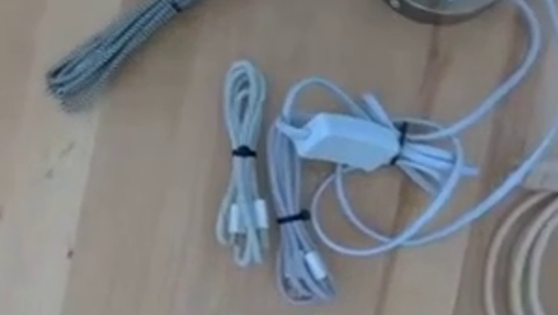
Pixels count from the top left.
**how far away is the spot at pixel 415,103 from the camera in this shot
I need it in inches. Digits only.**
15.1

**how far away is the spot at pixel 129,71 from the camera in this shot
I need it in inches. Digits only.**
14.3

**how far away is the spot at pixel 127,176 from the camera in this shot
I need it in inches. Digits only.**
14.0

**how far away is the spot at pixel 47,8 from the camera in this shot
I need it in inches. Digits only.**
14.3

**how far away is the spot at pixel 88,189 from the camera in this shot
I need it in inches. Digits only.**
13.9

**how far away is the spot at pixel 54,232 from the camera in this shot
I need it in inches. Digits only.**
13.7

